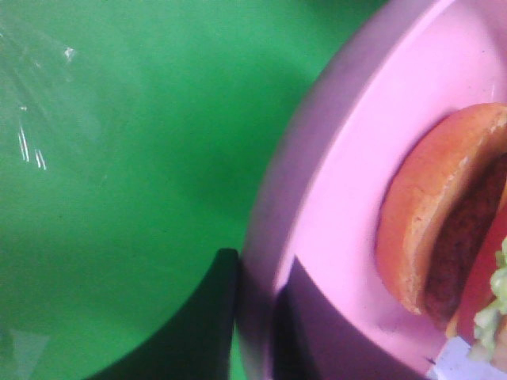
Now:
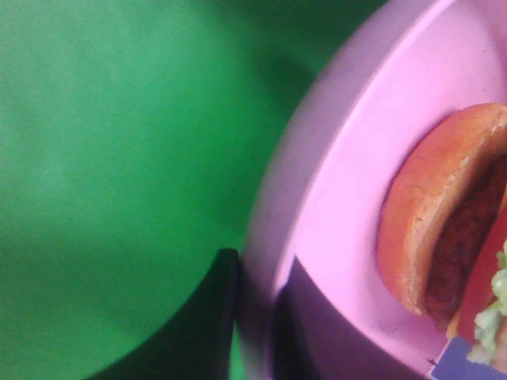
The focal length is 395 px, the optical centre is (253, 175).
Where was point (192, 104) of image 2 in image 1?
[263, 60]
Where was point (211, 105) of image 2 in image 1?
[278, 61]
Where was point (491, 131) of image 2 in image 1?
moved
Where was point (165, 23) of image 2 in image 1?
out of view
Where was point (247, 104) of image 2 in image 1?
[305, 58]
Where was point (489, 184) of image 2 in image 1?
moved
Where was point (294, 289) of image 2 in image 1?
on the gripper
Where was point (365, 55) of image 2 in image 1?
moved
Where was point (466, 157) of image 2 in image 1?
moved
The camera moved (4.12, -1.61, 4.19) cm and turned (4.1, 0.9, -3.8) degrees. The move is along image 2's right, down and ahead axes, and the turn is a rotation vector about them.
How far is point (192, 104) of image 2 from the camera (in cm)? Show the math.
In image 1: (263, 60)
Lens distortion: small
With the camera's turn undone = (263, 60) rotated by (-4.1, -0.9, 3.8) degrees = (263, 91)
Parallax in x = 263 − 192 = 71 px
Pixels from centre = 263 − 253 = 10 px
Depth = (focal length × move right − pixels from centre × move ahead) / parallax = (395 × 4.12 − 10 × 4.19) / 71 = (1627.4 − 41.9) / 71 = 1585.5 / 71 = 22.3 cm
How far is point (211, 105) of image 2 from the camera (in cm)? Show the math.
In image 1: (278, 61)
Lens distortion: small
With the camera's turn undone = (278, 61) rotated by (-4.1, -0.9, 3.8) degrees = (278, 93)
Parallax in x = 278 − 211 = 67 px
Pixels from centre = 278 − 253 = 25 px
Depth = (focal length × move right − pixels from centre × move ahead) / parallax = (395 × 4.12 − 25 × 4.19) / 67 = (1627.4 − 104.75) / 67 = 1522.65 / 67 = 22.7 cm
